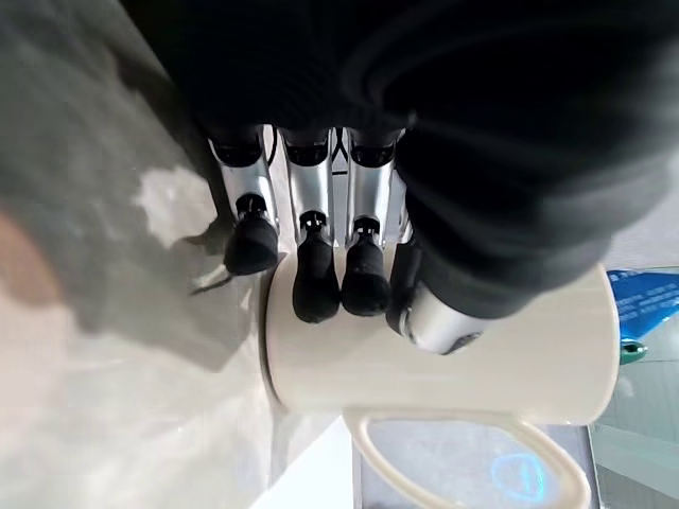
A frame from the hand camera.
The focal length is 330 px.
So how far away from us is the spot at 50,420 in this picture in millimeters? 63 mm.
Need depth of the spot at 321,277 from the camera. Measure in millimeters. 133 mm.
In terms of depth, which comes first from the camera: the spot at 125,33 or the spot at 298,396? The spot at 125,33.
the spot at 423,235 or the spot at 333,386 nearer to camera The spot at 423,235.
Estimate, in the real 3D scene, the distance from the spot at 125,33 to the spot at 333,386. Measure in millimeters. 144 mm.
I'm wondering how far the spot at 275,370 is from the spot at 50,420. Measure in millimeters. 101 mm.
